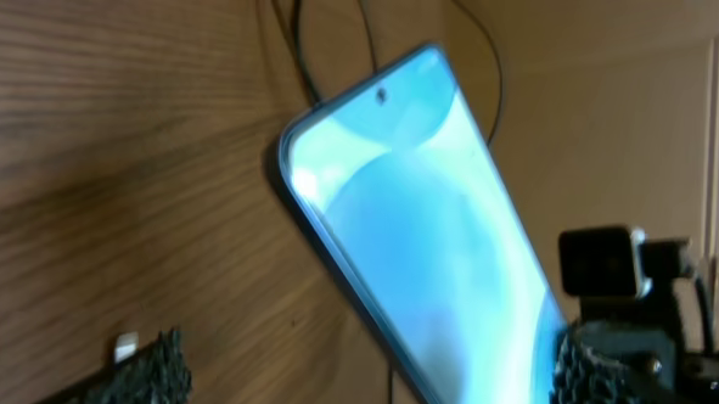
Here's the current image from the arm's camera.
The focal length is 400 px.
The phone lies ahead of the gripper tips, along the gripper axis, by 32 mm.
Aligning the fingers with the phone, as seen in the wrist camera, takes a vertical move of 51 mm up.
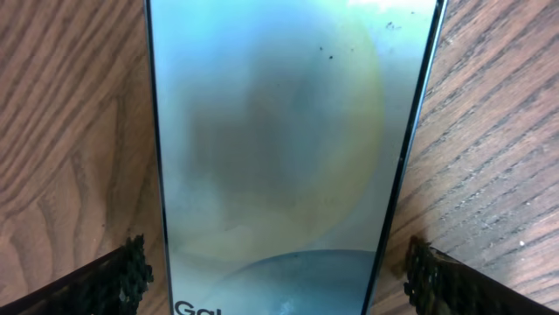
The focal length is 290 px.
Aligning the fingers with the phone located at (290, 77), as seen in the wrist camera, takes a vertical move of 59 mm up.
